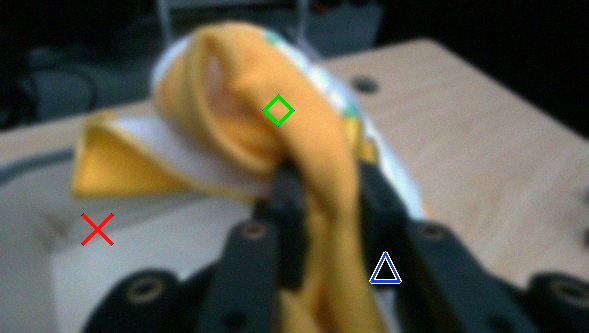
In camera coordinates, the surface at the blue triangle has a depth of 0.077 metres.
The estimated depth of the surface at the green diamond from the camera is 0.089 metres.
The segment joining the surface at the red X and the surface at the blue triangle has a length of 0.292 metres.
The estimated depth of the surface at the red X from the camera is 0.280 metres.
